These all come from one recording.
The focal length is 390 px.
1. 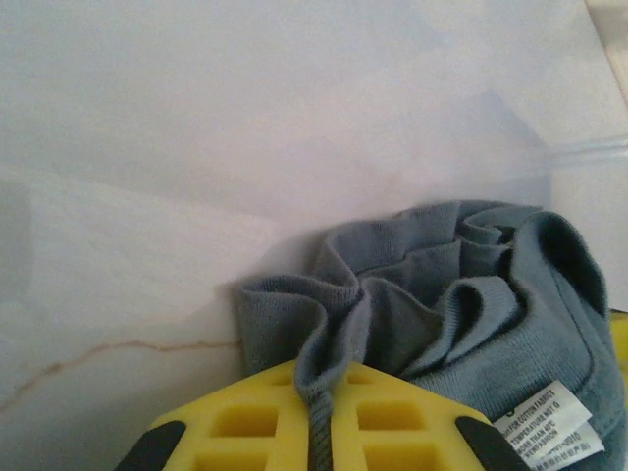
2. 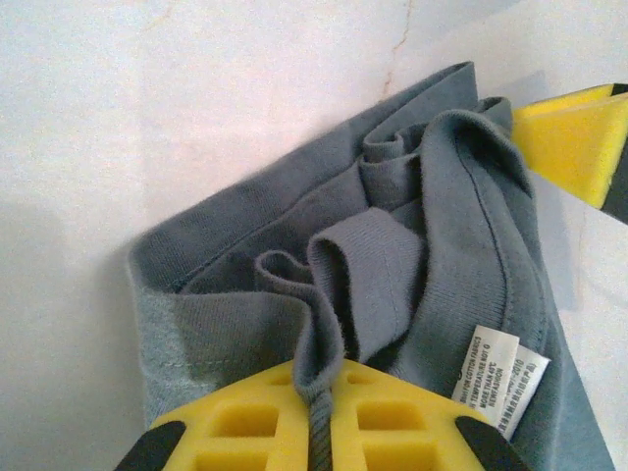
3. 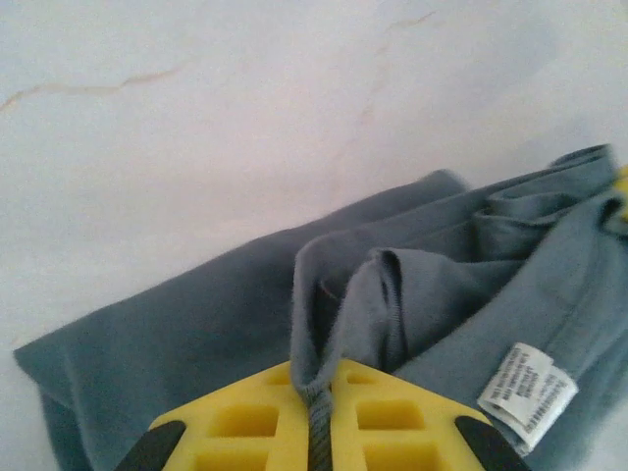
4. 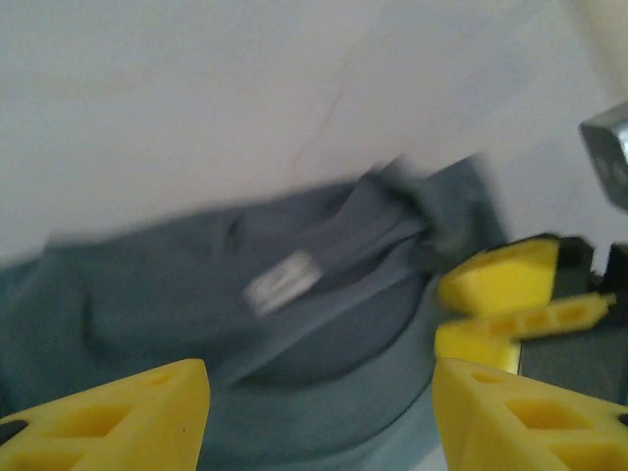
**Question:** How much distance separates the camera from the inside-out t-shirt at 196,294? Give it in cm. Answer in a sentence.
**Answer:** The camera is 19.4 cm from the inside-out t-shirt at 196,294.

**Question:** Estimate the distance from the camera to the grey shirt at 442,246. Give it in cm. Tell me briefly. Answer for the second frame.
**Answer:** Estimated at 12.0 cm.

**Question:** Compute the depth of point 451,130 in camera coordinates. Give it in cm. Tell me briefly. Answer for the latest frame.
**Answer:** Depth: 34.7 cm.

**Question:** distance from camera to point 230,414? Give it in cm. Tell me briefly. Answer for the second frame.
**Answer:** Close to 7.0 cm.

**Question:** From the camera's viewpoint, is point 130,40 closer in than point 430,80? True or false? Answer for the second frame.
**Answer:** True

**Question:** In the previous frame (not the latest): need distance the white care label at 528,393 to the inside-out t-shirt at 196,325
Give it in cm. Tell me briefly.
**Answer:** roughly 12.8 cm

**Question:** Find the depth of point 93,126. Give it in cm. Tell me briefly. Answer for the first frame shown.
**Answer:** Roughly 6.8 cm.

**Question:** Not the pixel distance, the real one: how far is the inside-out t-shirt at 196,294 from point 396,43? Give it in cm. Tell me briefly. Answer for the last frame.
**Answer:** Approximately 29.1 cm.

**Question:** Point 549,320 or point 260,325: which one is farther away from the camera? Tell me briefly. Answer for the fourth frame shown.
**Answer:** point 260,325

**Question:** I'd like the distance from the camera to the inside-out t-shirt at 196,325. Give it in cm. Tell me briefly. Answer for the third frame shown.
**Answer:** Looks like 16.9 cm.

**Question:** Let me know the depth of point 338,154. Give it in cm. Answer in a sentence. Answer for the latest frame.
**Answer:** The camera is 27.5 cm from point 338,154.

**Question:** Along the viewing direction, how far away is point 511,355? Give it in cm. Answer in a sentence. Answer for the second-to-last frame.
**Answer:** Its depth is about 11.6 cm.

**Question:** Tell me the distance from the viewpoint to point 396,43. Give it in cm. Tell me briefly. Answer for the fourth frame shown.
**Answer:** 35.1 cm.

